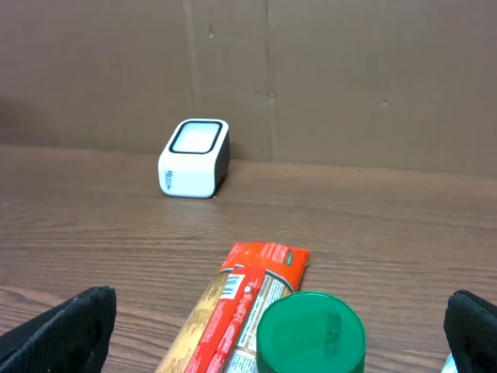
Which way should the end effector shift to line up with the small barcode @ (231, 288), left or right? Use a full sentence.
For alignment with the small barcode @ (231, 288), the direction of travel is left.
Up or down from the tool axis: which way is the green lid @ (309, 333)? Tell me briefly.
It's down in the gripper's frame.
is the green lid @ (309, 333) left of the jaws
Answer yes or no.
no
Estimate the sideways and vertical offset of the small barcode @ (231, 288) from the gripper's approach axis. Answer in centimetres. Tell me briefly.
It's 4.3 centimetres left and 13.4 centimetres down.
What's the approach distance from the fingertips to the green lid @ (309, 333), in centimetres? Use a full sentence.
Only counting the approach direction, the green lid @ (309, 333) is forward of the fingertip plane by 7.4 centimetres.
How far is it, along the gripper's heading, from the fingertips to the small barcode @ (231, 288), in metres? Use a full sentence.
The fingertips would draw level with the small barcode @ (231, 288) after a forward move of 0.156 metres.
